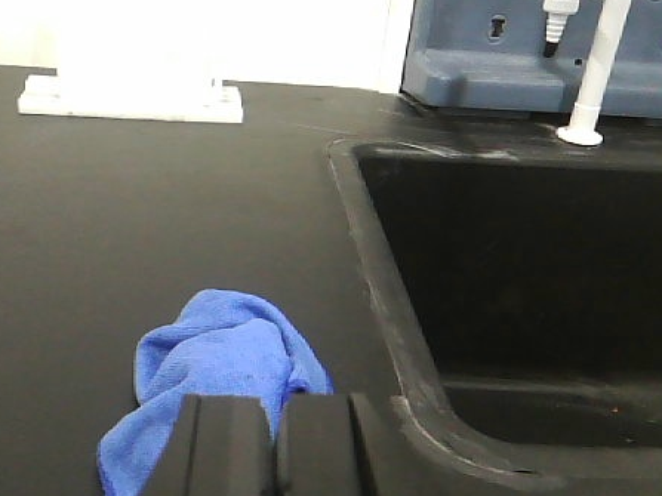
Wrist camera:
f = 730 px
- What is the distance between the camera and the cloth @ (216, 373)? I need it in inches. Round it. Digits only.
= 11
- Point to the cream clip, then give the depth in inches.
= no cream clip in view
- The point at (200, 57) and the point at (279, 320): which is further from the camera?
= point at (200, 57)
